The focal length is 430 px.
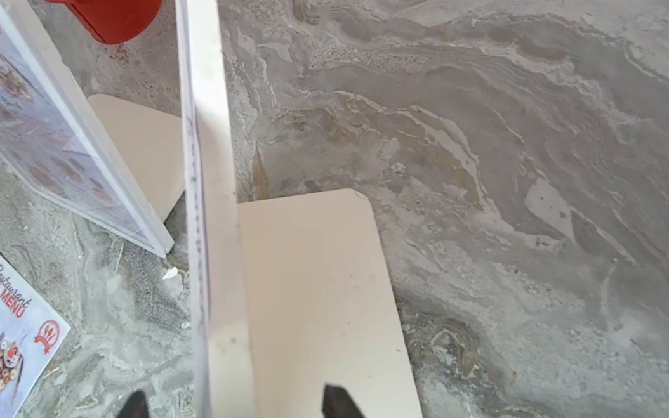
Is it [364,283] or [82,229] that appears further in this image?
[82,229]

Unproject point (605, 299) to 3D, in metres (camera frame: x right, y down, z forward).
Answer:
(0.143, 0.044, 0.277)

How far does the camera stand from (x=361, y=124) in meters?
0.329

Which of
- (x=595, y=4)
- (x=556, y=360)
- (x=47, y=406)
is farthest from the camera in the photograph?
(x=595, y=4)

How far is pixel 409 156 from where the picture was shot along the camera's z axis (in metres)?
0.316

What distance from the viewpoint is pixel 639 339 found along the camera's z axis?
0.270 metres

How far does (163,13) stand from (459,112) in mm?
296

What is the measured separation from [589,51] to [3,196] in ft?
1.634

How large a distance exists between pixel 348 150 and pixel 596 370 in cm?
18.1

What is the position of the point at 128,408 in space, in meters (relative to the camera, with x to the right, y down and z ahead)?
(-0.042, 0.038, 0.082)

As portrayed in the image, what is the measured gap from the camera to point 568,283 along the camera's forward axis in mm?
281

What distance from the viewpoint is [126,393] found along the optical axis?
29.1 cm

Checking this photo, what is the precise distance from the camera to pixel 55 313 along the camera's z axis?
1.038 ft

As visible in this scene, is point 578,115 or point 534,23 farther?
point 534,23

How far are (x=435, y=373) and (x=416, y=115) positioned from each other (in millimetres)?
161

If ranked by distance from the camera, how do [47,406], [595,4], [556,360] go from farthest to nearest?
[595,4]
[47,406]
[556,360]

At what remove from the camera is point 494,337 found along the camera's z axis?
27.6 cm

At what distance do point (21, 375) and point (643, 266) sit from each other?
42.3cm

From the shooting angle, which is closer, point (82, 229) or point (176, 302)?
point (176, 302)

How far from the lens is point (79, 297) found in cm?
31.8

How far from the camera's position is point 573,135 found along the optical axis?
305mm

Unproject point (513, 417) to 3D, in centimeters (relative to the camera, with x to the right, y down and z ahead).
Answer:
(9.1, 10.3, 26.4)

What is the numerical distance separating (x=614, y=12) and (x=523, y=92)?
79 mm
